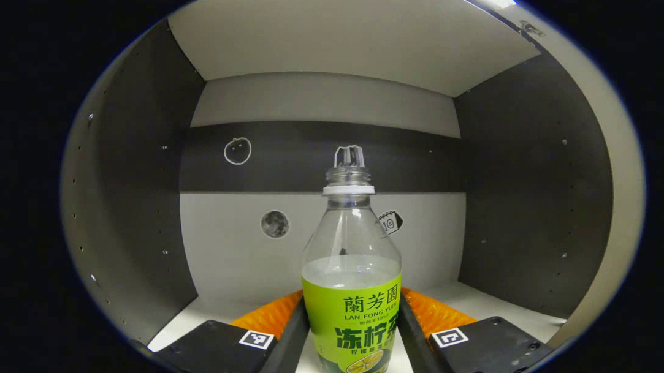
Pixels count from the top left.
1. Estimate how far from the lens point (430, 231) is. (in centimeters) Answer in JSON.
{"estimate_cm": 29.1}
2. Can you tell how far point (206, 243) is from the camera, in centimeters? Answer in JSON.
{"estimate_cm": 24.4}
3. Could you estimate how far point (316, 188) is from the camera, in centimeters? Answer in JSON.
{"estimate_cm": 27.0}
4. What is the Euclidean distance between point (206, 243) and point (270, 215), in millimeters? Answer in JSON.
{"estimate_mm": 120}
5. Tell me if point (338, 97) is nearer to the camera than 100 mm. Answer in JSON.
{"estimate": false}
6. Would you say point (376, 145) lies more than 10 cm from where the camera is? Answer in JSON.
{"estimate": true}
